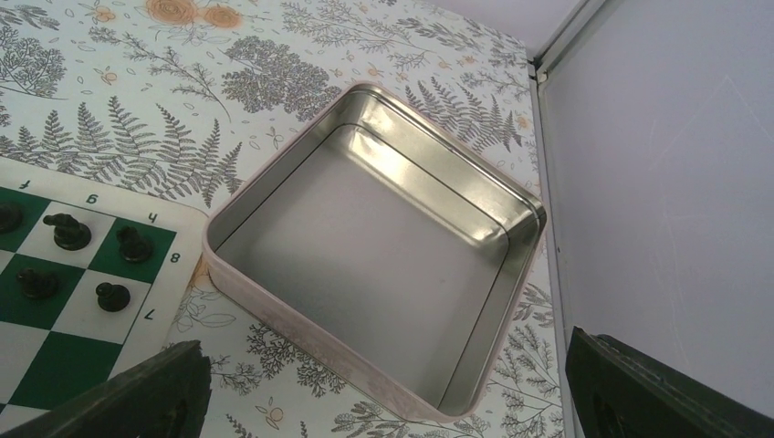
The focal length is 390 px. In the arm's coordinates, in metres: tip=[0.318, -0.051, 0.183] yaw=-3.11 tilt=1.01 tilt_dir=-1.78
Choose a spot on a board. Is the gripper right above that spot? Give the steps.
Board: at (71, 344)
Spot straight below the gripper: (299, 412)
Offset right in the picture ≈ -0.128 m
Offset up in the picture ≈ 0.030 m
Picture right, in the arm's axes = (cos(yaw), sin(yaw)) = (cos(-3.11), sin(-3.11)) = (-1.000, -0.032)
Picture up, in the arm's axes = (-sin(yaw), cos(yaw)) = (0.032, -1.000)
Move = offset right × picture right + offset up × picture up = -0.128 × (-1.000, -0.032) + 0.030 × (0.032, -1.000) = (0.129, -0.026) m
Target = tip + move = (0.318, -0.051) + (0.129, -0.026) = (0.447, -0.077) m
Distance to move = √(0.129² + (-0.026)²) = 0.132 m
Lined up (within 0.02 m)? 0.132 ≥ 0.02, so no
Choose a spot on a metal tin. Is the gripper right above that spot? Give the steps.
Metal tin: at (371, 242)
Spot straight below the gripper: (299, 412)
Offset right in the picture ≈ 0.042 m
Offset up in the picture ≈ 0.121 m
Picture right, in the arm's axes = (cos(yaw), sin(yaw)) = (cos(-3.11), sin(-3.11)) = (-1.000, -0.032)
Picture up, in the arm's axes = (-sin(yaw), cos(yaw)) = (0.032, -1.000)
Move = offset right × picture right + offset up × picture up = 0.042 × (-1.000, -0.032) + 0.121 × (0.032, -1.000) = (-0.038, -0.122) m
Target = tip + move = (0.318, -0.051) + (-0.038, -0.122) = (0.280, -0.173) m
Distance to move = √((-0.038)² + (-0.122)²) = 0.128 m
Lined up (within 0.02 m)? 0.128 ≥ 0.02, so no
